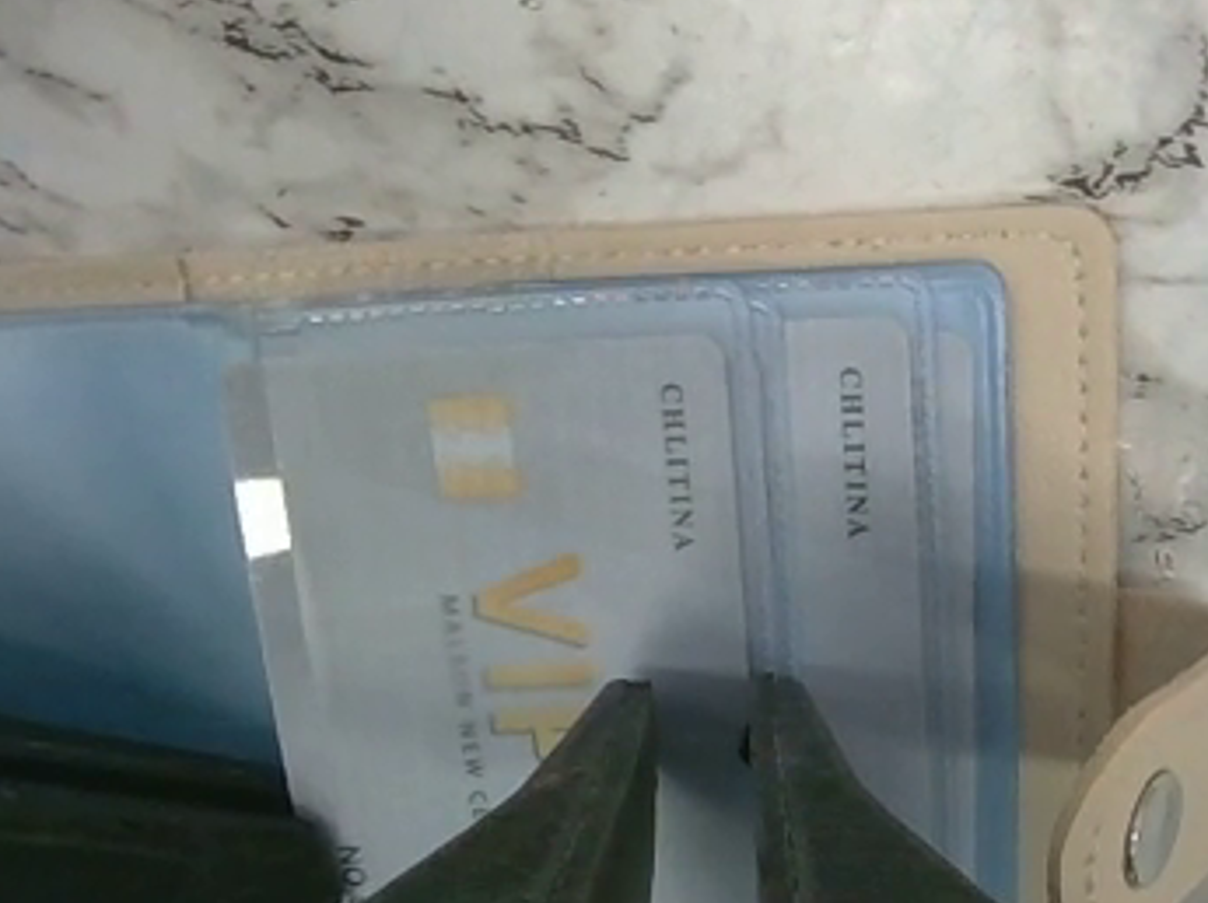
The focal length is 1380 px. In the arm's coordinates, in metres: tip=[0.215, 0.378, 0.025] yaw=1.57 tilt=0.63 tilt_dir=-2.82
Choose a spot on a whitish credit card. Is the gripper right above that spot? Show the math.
Whitish credit card: at (516, 509)
Going straight down, the gripper lands at: (711, 706)
Error right in the image ≈ -0.021 m
Error up in the image ≈ 0.022 m
Image right, in the arm's axes = (cos(yaw), sin(yaw)) = (cos(1.57), sin(1.57)) = (0.001, 1.000)
Image up, in the arm's axes = (-sin(yaw), cos(yaw)) = (-1.000, 0.001)
Move = error right * image right + error up * image up = -0.021 * (0.001, 1.000) + 0.022 * (-1.000, 0.001) = (-0.022, -0.021) m
Target = tip + move = (0.215, 0.378) + (-0.022, -0.021) = (0.193, 0.357) m
Distance to move = sqrt((-0.022)^2 + (-0.021)^2) = 0.030 m
Lined up (within 0.02 m)? 0.030 >= 0.02, so no
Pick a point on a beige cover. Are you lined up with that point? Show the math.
Beige cover: at (1185, 666)
Going straight down, the gripper lands at: (711, 706)
Error right in the image ≈ 0.050 m
Error up in the image ≈ 0.006 m
Image right, in the arm's axes = (cos(yaw), sin(yaw)) = (cos(1.57), sin(1.57)) = (0.001, 1.000)
Image up, in the arm's axes = (-sin(yaw), cos(yaw)) = (-1.000, 0.001)
Move = error right * image right + error up * image up = 0.050 * (0.001, 1.000) + 0.006 * (-1.000, 0.001) = (-0.006, 0.050) m
Target = tip + move = (0.215, 0.378) + (-0.006, 0.050) = (0.209, 0.428) m
Distance to move = sqrt((-0.006)^2 + 0.050^2) = 0.050 m
Lined up (within 0.02 m)? 0.050 >= 0.02, so no
